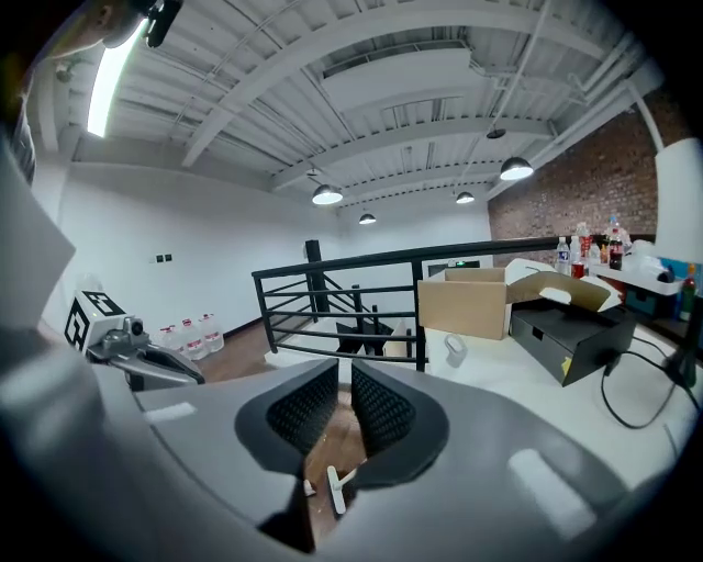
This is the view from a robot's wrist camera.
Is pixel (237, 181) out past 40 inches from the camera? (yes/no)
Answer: yes
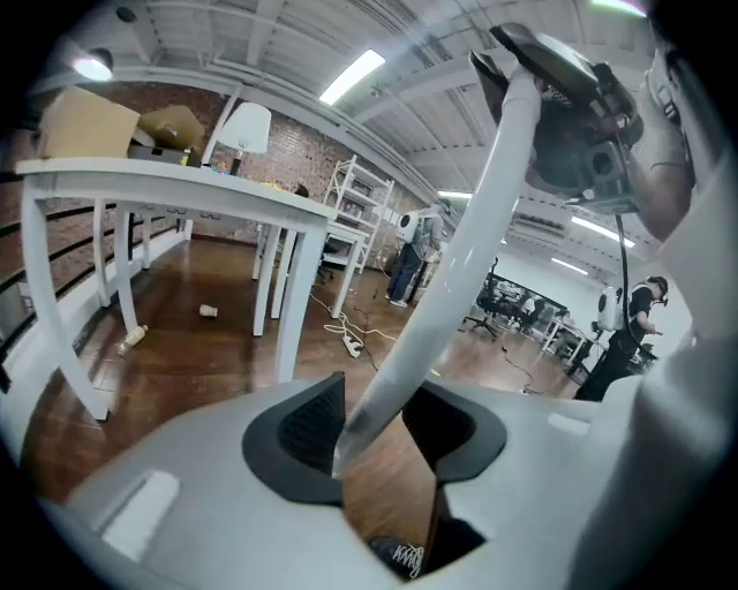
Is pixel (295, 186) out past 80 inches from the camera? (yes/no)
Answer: yes
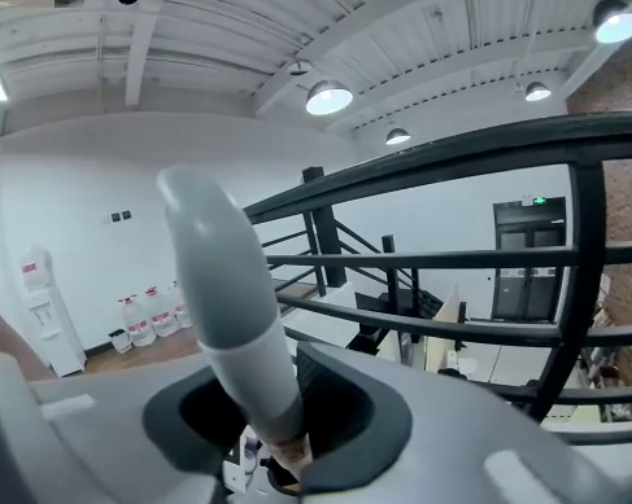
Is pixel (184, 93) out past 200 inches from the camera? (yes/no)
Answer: no
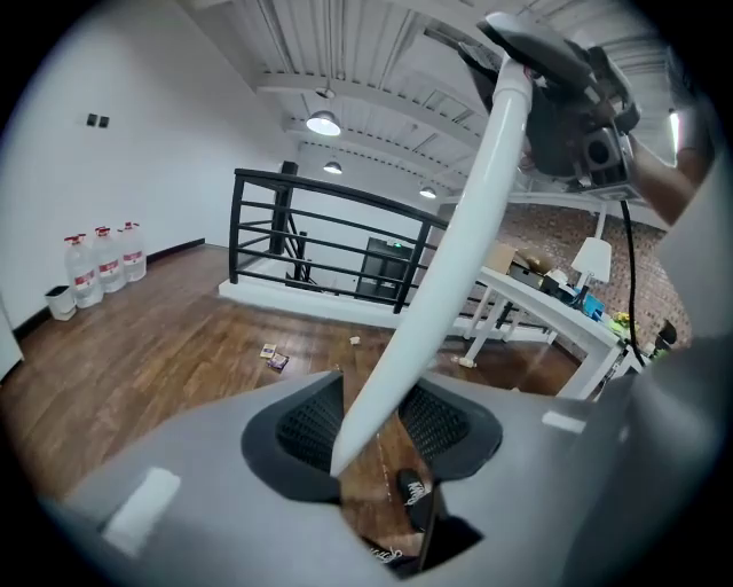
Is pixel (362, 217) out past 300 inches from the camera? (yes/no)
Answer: no
